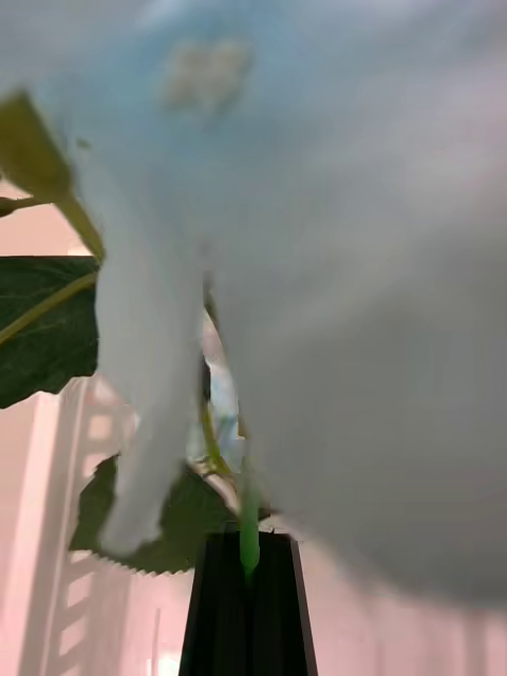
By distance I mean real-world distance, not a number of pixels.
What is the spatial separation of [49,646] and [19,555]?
60 mm

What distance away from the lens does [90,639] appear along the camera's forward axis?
0.281 metres

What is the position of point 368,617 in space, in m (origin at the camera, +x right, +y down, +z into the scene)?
(0.080, 0.192, 0.281)

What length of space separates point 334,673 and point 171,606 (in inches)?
4.78

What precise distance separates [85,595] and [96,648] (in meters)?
0.043

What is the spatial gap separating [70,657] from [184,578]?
8.4 cm

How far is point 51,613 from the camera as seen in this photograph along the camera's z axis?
0.265 m

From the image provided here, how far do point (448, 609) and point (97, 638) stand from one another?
0.242 m

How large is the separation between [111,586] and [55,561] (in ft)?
0.162

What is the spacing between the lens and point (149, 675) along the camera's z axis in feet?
0.970

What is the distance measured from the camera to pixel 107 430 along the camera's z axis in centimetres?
33.8

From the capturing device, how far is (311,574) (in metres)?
0.292

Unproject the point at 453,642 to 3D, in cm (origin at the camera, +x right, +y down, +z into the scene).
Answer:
(13.4, 20.2, 27.1)

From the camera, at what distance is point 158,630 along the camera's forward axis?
30.1 centimetres

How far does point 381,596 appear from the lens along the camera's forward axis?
0.283 meters

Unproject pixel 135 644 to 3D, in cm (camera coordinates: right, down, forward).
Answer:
(-8.5, 22.6, 30.1)

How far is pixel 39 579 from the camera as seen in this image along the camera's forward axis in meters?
0.272

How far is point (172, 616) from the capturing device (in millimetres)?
302
